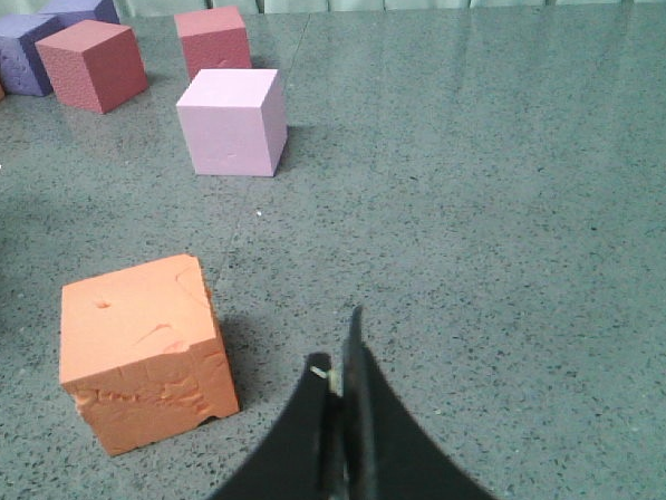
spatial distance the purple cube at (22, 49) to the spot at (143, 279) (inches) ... 15.0
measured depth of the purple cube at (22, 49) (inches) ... 20.3
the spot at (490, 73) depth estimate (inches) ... 21.1
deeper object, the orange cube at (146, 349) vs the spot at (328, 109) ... spot at (328, 109)
